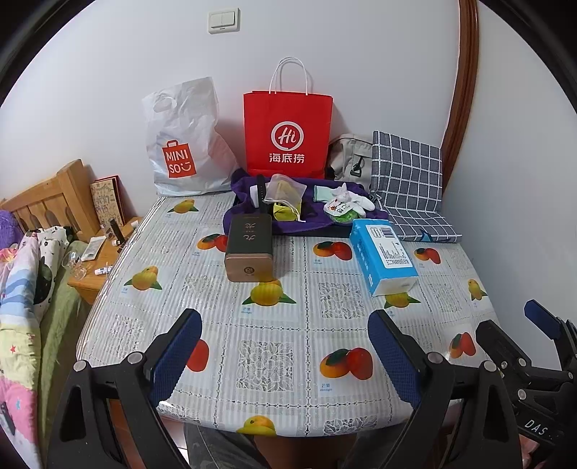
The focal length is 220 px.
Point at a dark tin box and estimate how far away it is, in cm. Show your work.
Position in the image: (249, 246)
Edges: (226, 248), (271, 247)
Span in the image = √((271 - 226)² + (248 - 247)²) = 45 px
Real span ≈ 7.5 cm
Distance from the camera = focal length × real span / span in the image = 220 × 7.5 / 45 = 36.7 cm
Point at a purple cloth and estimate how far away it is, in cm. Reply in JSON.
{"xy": [292, 228], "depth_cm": 45.8}
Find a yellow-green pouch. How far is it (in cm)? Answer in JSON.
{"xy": [283, 213], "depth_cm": 48.0}
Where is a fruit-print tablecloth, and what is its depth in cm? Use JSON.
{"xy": [273, 324], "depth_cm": 33.4}
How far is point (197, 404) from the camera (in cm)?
23.2
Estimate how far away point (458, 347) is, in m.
0.29
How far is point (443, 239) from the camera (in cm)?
49.1
